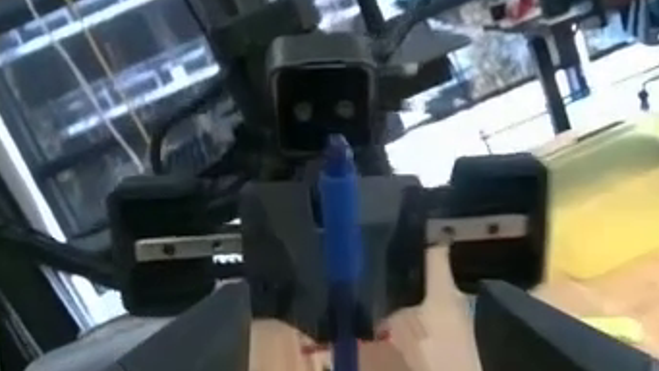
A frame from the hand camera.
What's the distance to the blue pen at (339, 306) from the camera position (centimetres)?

The blue pen at (339, 306) sits about 20.1 centimetres away.

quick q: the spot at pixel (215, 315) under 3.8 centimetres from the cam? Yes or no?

No

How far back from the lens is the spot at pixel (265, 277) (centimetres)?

Maybe 25.0 centimetres.

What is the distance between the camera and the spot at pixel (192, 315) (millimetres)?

It's roughly 89 millimetres from the lens.

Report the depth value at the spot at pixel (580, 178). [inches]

Around 23.9 inches.

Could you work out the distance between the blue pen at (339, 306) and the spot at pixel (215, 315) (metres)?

That's roughly 0.117 metres.

